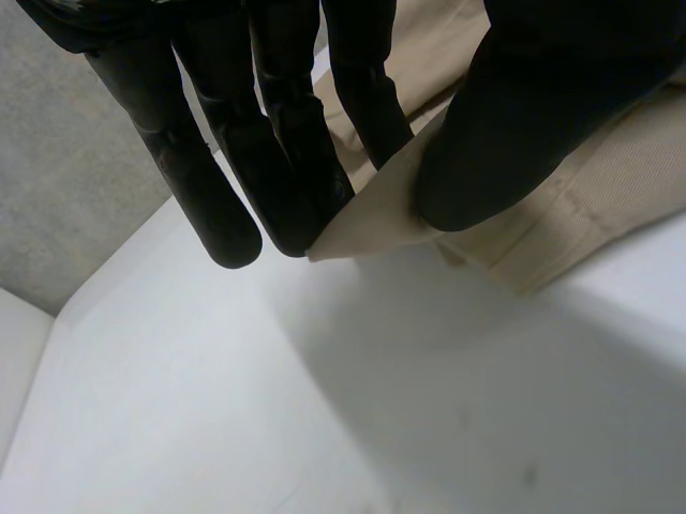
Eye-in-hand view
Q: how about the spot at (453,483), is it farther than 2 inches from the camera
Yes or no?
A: yes
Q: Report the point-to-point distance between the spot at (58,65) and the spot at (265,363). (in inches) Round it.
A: 20 inches
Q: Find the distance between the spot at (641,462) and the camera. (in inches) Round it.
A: 4 inches
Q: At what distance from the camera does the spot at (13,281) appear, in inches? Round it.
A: 22 inches
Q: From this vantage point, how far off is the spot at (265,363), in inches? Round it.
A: 8 inches
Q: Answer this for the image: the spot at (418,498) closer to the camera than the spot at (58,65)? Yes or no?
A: yes
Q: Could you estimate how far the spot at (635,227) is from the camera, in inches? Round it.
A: 5 inches
